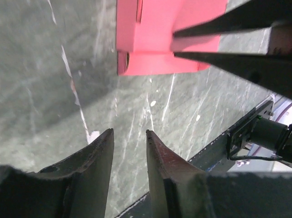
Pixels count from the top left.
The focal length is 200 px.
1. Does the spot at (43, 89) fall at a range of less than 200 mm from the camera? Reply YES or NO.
YES
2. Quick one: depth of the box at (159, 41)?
around 6.9 in
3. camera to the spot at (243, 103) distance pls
around 16.2 in
